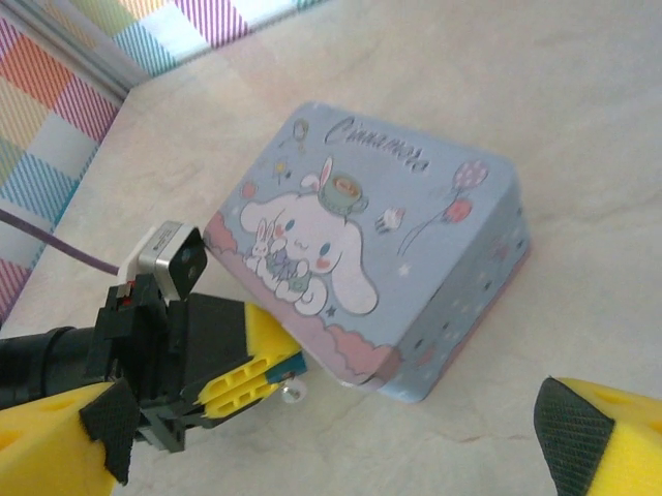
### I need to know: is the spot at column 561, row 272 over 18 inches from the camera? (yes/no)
No

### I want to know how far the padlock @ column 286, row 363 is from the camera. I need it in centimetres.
Roughly 23.2 centimetres.

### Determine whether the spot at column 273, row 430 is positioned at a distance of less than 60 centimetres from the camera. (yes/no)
Yes

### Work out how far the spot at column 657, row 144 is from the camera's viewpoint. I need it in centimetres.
Maybe 22.7 centimetres.

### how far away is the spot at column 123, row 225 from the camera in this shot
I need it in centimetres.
It's about 52.2 centimetres away.

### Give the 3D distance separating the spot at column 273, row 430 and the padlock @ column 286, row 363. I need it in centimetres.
Around 7.3 centimetres.

